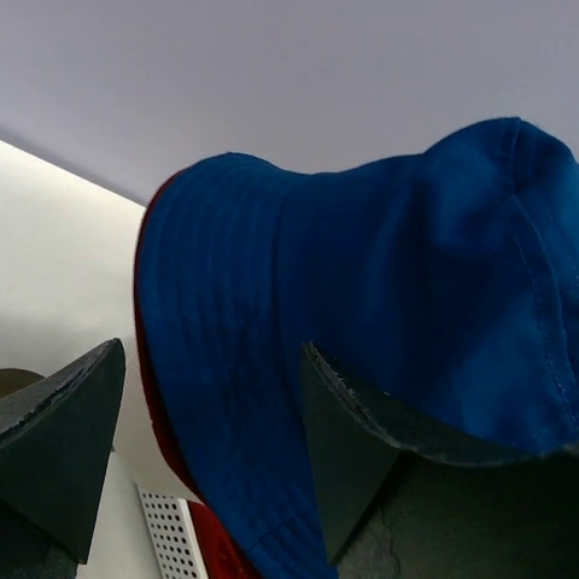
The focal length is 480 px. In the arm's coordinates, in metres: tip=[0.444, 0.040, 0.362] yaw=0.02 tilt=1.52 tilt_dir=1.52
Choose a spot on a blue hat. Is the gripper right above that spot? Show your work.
Blue hat: at (389, 302)
Going straight down, the gripper lands at: (170, 365)
Error right in the picture: about 0.020 m
Error up in the picture: about 0.009 m
Picture right, in the arm's axes = (cos(yaw), sin(yaw)) = (cos(0.02), sin(0.02)) = (1.000, 0.020)
Picture up, in the arm's axes = (-sin(yaw), cos(yaw)) = (-0.020, 1.000)
Move = error right * picture right + error up * picture up = 0.020 * (1.000, 0.020) + 0.009 * (-0.020, 1.000) = (0.020, 0.009) m
New position = tip + move = (0.444, 0.040) + (0.020, 0.009) = (0.464, 0.049) m
Distance to move = sqrt(0.020^2 + 0.009^2) = 0.022 m
Lined up (within 0.02 m)? 0.022 >= 0.02, so no
